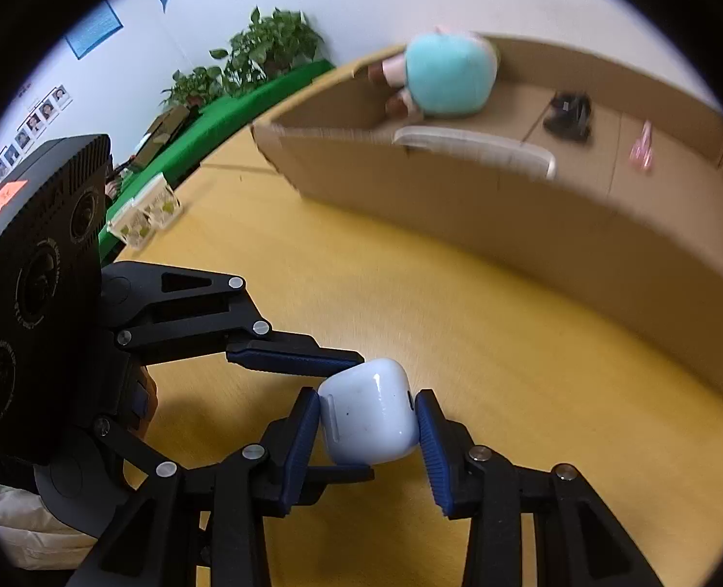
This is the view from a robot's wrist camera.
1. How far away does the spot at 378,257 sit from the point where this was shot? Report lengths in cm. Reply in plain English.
In this image, the depth of the spot at 378,257 is roughly 20.4 cm.
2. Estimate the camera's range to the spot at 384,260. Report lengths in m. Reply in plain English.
Looking through the camera, the spot at 384,260 is about 0.201 m away.
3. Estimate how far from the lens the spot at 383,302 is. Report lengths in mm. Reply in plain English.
The spot at 383,302 has a depth from the camera of 182 mm.
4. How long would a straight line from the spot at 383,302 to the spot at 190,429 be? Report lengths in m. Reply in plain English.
The spot at 190,429 lies at a distance from the spot at 383,302 of about 0.165 m.
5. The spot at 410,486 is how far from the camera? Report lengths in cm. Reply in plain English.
The spot at 410,486 sits 11.7 cm from the camera.
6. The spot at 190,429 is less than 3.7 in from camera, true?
no
